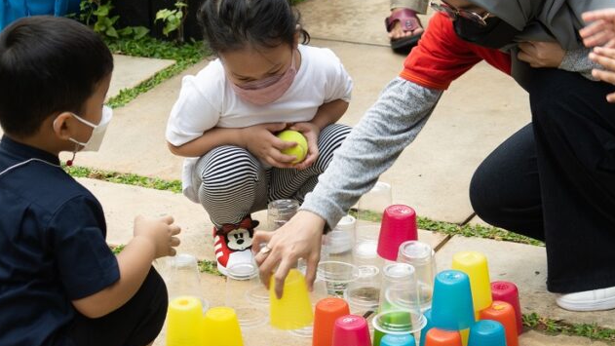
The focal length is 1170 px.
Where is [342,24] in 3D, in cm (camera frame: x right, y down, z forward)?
(17, -74, 578)

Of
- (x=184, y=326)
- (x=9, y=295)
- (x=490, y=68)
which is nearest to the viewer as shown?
(x=9, y=295)

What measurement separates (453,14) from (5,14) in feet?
10.7

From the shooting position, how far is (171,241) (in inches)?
109

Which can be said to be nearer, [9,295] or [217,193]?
[9,295]

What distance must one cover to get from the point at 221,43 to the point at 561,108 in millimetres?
982

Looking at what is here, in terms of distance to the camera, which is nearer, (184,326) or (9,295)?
(9,295)

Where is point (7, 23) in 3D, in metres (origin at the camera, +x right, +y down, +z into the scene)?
(-1.46, -0.73, 5.65)

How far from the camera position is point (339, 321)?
3004mm

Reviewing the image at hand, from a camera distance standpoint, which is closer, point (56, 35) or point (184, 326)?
point (56, 35)

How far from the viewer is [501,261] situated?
356 centimetres

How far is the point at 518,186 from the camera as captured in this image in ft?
11.2

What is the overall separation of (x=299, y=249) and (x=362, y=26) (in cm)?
292

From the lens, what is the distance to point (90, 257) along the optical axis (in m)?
2.53

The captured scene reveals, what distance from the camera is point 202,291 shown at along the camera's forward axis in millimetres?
3496

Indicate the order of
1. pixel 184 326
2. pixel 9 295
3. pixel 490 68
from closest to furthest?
pixel 9 295
pixel 184 326
pixel 490 68

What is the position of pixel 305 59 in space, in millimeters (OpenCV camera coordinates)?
(-6, -355, 3658)

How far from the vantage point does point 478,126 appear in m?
4.56

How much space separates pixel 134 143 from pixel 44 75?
6.63ft

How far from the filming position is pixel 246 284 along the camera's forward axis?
353cm

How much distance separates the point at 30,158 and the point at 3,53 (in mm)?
244

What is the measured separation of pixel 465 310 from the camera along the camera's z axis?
3023 millimetres

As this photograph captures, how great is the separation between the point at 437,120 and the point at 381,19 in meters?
1.31
